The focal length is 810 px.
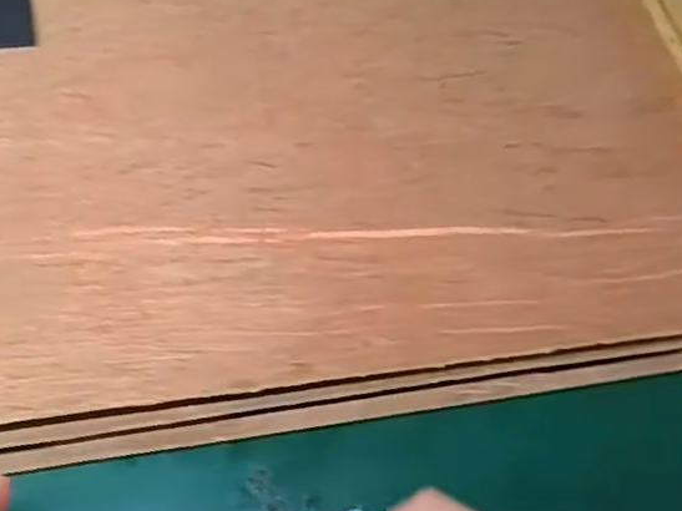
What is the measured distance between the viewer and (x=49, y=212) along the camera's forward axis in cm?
36.2

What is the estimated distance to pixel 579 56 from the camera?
1.578 ft

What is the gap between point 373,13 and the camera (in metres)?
0.466

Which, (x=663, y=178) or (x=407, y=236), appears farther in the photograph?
(x=663, y=178)

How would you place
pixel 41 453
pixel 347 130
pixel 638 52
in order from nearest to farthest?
1. pixel 41 453
2. pixel 347 130
3. pixel 638 52

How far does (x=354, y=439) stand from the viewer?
392 mm

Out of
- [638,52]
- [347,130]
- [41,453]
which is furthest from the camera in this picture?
[638,52]

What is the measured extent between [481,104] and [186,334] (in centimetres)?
21.2

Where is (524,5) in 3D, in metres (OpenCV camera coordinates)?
(0.106, -0.146, 0.491)

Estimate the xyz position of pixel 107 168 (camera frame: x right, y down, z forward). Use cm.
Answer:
(-11.3, -4.2, 38.1)

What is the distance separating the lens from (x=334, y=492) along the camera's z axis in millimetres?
394

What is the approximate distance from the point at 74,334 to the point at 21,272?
0.038 metres

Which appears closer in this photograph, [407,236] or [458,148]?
[407,236]

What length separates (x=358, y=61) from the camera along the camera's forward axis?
44.8cm

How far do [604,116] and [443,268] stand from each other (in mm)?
144

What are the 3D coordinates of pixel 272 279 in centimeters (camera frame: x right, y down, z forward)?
(-3.2, 1.1, 36.9)

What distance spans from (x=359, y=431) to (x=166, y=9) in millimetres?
247

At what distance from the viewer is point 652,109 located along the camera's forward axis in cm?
46.9

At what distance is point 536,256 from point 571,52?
14.2 centimetres

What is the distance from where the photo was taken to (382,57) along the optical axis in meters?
0.453

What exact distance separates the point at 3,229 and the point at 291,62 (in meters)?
0.176

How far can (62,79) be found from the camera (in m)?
0.402

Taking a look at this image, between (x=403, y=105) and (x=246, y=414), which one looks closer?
(x=246, y=414)
